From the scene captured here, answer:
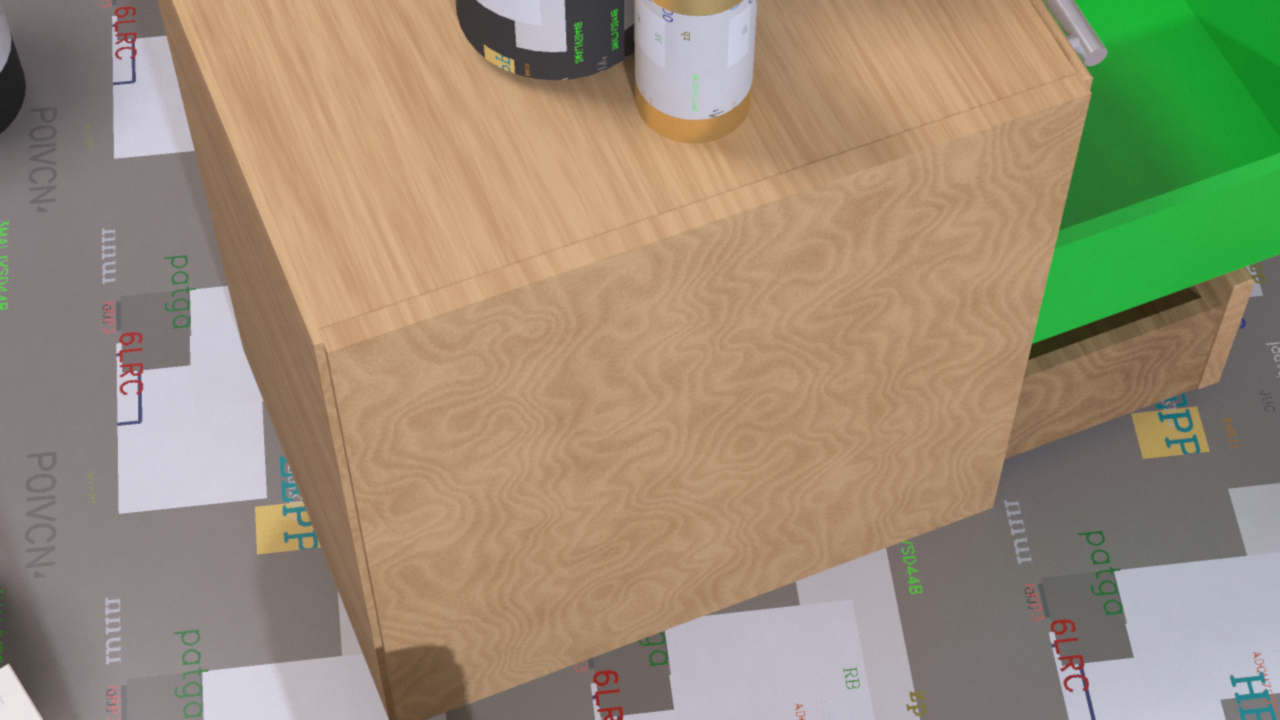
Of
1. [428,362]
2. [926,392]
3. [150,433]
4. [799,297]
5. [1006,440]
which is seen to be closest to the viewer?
[428,362]

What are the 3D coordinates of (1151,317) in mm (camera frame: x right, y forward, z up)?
(248, 1228, 21)

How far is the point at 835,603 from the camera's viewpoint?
1242 millimetres

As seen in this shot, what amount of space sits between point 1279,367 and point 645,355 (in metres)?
0.445

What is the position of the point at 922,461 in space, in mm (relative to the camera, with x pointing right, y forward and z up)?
(134, 1197, -48)

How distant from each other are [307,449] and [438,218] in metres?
0.206

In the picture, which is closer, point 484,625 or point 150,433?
point 484,625

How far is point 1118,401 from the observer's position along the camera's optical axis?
50.10 inches

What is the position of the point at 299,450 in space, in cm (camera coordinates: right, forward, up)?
(-15.9, 117.7, -4.2)

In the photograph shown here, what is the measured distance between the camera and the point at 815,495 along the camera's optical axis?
118.1cm

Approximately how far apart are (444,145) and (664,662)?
34.8cm

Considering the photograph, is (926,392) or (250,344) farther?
(250,344)

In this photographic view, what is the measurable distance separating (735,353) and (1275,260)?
433 millimetres

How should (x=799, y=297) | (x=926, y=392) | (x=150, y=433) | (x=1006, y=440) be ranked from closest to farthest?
1. (x=799, y=297)
2. (x=926, y=392)
3. (x=1006, y=440)
4. (x=150, y=433)

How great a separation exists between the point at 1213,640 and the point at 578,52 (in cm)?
47.1

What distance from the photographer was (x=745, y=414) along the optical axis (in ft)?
3.578

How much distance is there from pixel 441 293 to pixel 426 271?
0.47 inches

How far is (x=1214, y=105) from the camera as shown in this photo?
125.6 cm

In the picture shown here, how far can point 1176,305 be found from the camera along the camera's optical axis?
4.152ft

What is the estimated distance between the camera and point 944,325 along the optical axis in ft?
3.600

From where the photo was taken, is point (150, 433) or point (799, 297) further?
point (150, 433)

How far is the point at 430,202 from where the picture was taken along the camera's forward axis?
0.964 meters

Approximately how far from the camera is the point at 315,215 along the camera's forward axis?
37.82 inches
